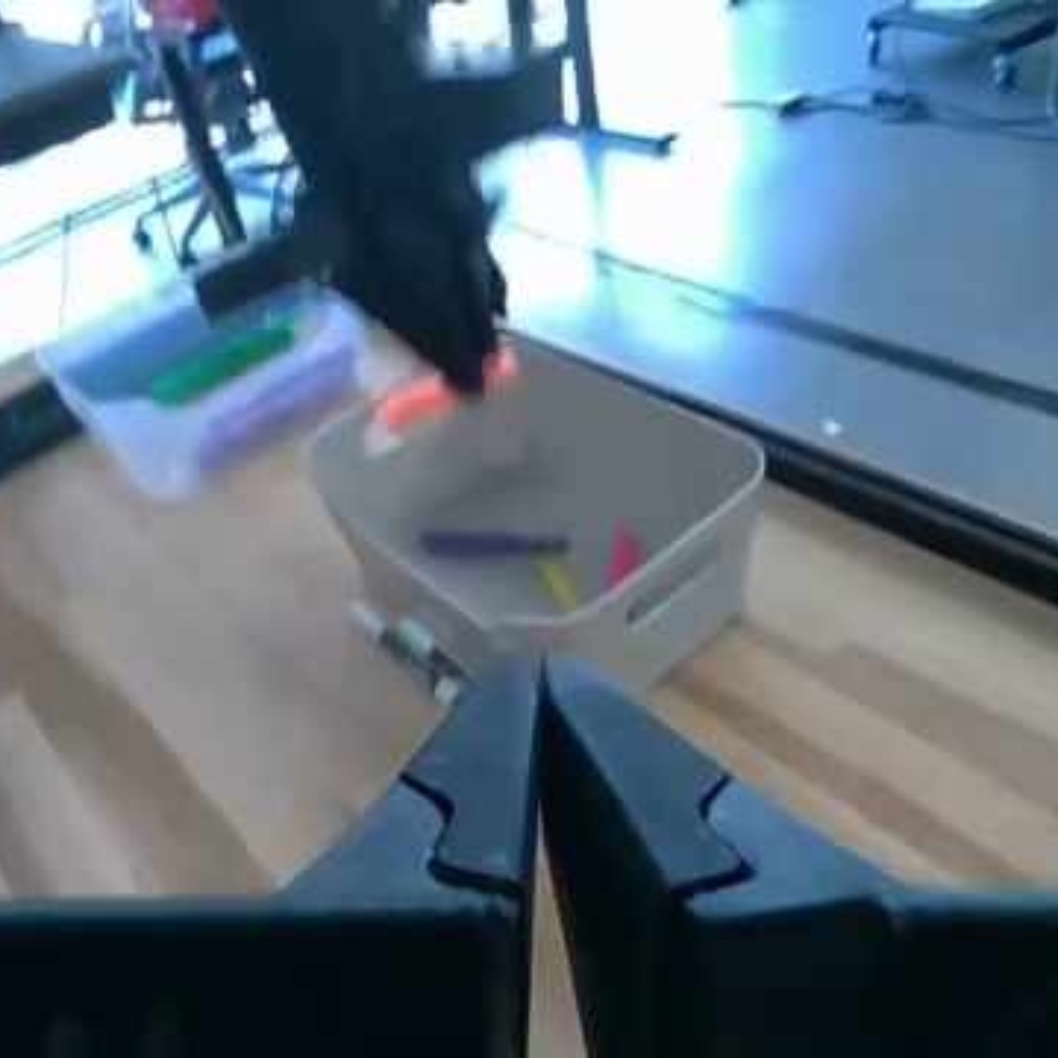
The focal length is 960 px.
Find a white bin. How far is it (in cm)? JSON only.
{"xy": [568, 456], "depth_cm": 53.2}
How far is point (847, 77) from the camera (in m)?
3.31
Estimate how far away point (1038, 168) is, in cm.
260.5
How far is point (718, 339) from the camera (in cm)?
230.4
